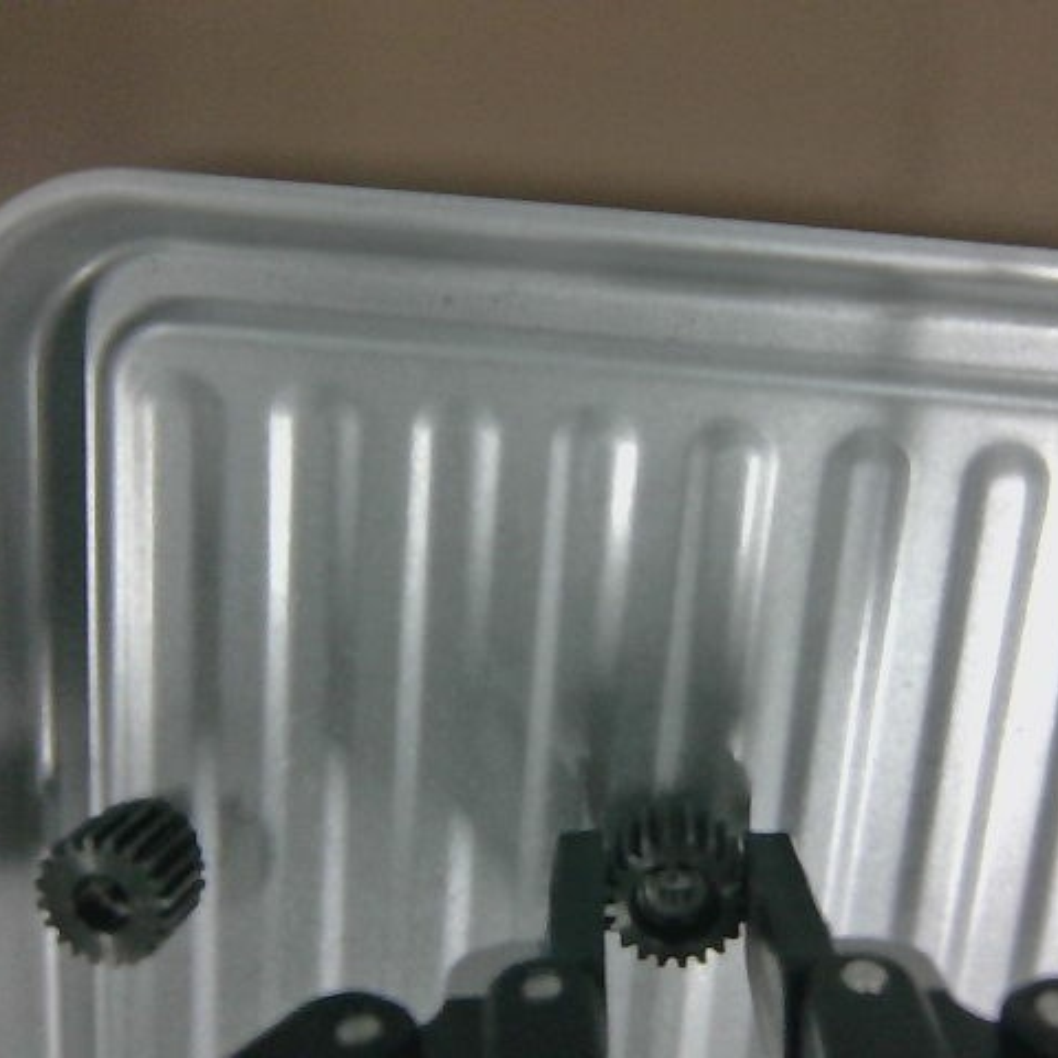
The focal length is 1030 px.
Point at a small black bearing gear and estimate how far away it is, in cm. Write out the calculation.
Location: (120, 882)
Edge pixels: (84, 825), (167, 937)
Span in pixels = √((167 - 84)² + (937 - 825)²) = 139 px
True span ≈ 2.0 cm
Depth = focal length · true span / span in pixels = 1030 · 2.0 / 139 = 14.8 cm
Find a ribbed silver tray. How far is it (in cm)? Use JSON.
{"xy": [384, 527], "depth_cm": 15.0}
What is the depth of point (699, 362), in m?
0.145
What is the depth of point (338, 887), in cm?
16.1
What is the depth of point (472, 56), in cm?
14.0
